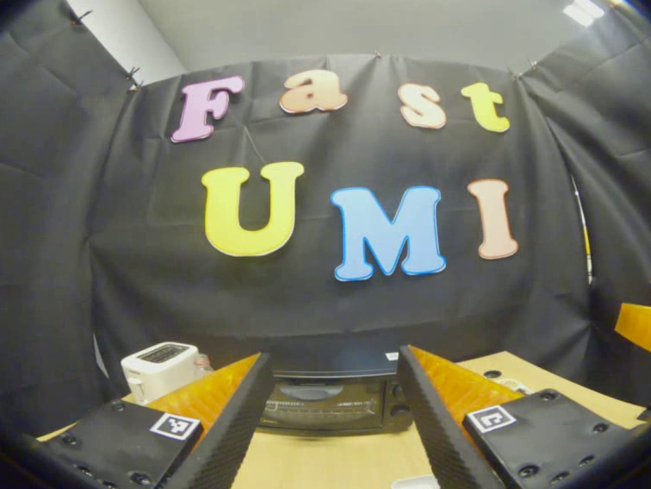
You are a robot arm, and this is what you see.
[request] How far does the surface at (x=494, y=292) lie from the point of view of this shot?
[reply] About 82.0 cm
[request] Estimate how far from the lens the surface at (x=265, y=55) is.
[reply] About 224.2 cm
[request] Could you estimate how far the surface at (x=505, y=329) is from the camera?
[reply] About 80.0 cm
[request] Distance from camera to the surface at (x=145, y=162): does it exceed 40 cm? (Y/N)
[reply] Y
